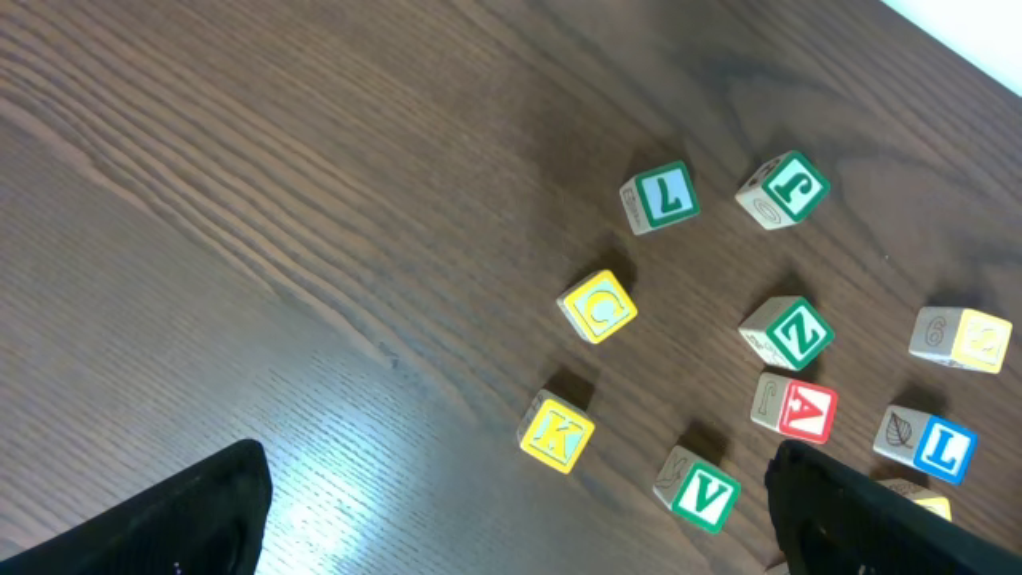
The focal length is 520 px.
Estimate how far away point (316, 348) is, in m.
0.294
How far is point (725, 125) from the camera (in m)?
0.315
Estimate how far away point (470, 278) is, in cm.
30.1
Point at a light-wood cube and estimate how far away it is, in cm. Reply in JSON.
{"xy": [786, 329], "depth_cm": 28.1}
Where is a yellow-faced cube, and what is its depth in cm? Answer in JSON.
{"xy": [598, 305], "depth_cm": 27.5}
